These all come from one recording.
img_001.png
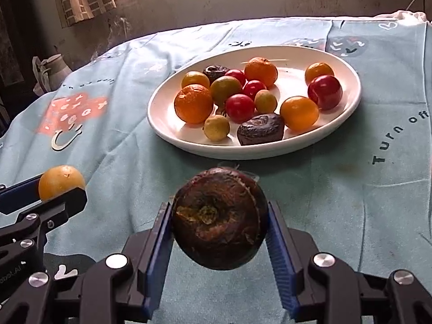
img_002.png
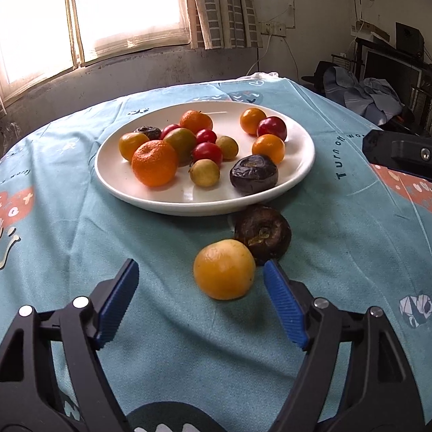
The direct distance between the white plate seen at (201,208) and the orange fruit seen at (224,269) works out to 4.8 cm.
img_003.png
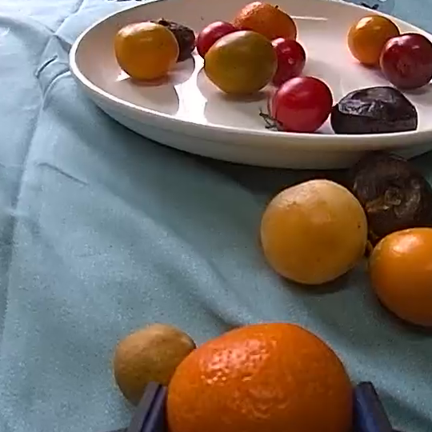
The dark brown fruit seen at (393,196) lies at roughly 19.5 cm from the camera.
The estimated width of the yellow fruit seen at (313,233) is 3.9 cm.
